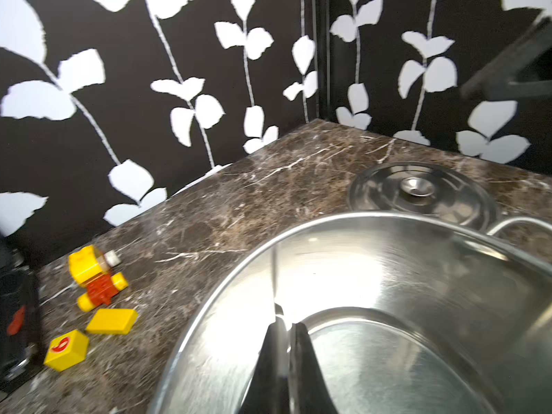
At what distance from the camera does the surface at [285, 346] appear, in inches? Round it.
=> 3 inches
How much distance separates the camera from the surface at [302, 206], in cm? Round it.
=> 48 centimeters
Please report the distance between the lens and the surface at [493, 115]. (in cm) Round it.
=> 51 centimeters
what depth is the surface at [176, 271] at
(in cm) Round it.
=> 41 centimeters
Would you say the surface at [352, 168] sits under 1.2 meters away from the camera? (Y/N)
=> Y
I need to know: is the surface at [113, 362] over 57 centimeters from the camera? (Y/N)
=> N
